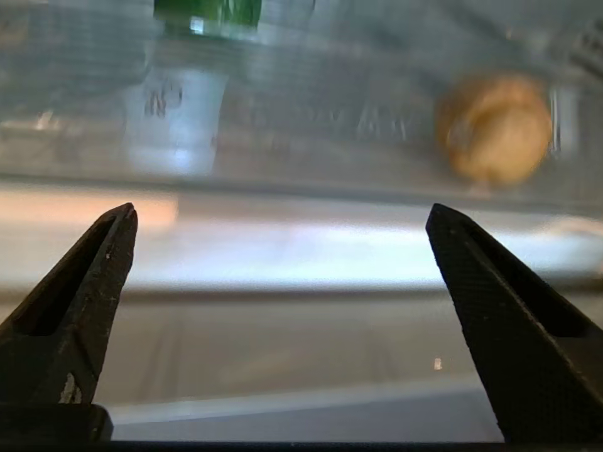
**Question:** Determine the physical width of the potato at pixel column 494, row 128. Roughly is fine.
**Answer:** 7 cm, roughly.

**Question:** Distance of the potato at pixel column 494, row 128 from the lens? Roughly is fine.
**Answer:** About 25 cm.

